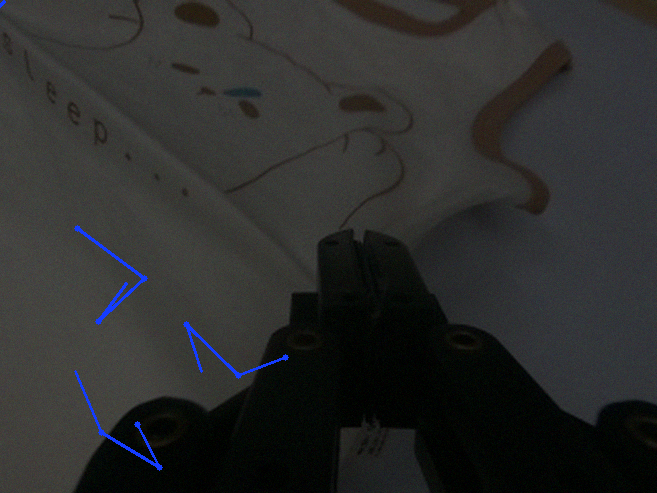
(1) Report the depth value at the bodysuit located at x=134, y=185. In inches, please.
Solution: About 6.9 inches.
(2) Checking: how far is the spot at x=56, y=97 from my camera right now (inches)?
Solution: About 7.6 inches.
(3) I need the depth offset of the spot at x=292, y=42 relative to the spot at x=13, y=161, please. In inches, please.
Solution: About 2.1 inches.
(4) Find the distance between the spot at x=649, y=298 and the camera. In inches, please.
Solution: About 6.7 inches.
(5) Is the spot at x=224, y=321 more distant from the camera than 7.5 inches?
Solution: No.
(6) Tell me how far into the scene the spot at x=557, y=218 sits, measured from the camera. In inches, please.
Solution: About 7.3 inches.
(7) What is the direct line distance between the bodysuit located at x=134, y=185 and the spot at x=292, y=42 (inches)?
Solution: About 4.7 inches.
